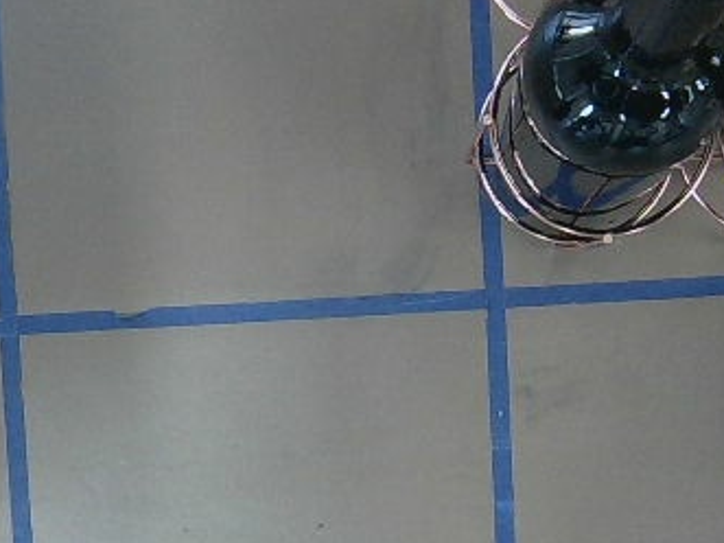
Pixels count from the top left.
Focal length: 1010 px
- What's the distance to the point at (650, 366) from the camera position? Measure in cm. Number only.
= 49.6
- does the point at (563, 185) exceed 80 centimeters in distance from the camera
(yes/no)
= No
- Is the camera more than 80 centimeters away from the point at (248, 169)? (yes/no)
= No
